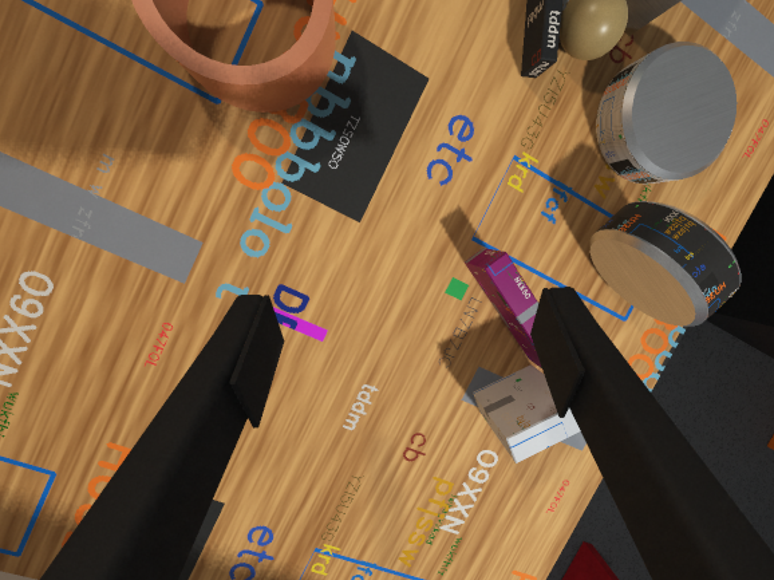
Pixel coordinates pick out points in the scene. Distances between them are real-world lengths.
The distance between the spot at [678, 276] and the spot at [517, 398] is 122 mm.
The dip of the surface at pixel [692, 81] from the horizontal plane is 0 deg.
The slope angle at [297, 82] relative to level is 90 deg.
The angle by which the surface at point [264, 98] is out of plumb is 0 deg.
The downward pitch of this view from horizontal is 79 deg.
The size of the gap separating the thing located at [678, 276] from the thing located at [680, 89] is 23 mm.
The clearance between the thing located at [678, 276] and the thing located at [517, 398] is 84 mm.
